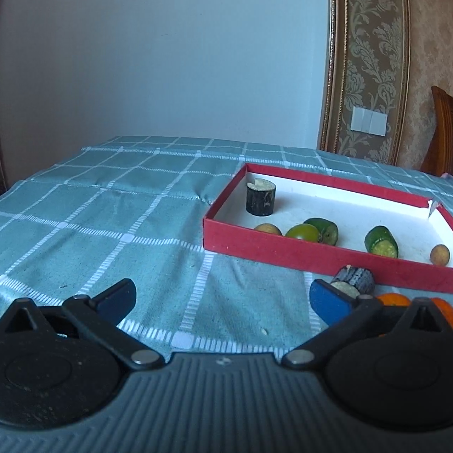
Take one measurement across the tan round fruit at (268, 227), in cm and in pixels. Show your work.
Physical span ≈ 2.1 cm
Edges: (257, 225), (280, 230)
Span in the image = √((280 − 257)² + (230 − 225)²) = 24 px
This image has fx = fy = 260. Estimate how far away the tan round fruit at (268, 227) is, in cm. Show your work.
Distance from the camera = focal length × physical span / span in the image = 260 × 2.1 / 24 = 22.8 cm
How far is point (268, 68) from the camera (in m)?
0.775
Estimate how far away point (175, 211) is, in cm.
31.4
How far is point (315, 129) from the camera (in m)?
0.846
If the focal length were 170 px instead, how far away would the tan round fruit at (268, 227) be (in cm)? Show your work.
Distance from the camera = focal length × physical span / span in the image = 170 × 2.1 / 24 = 14.9 cm
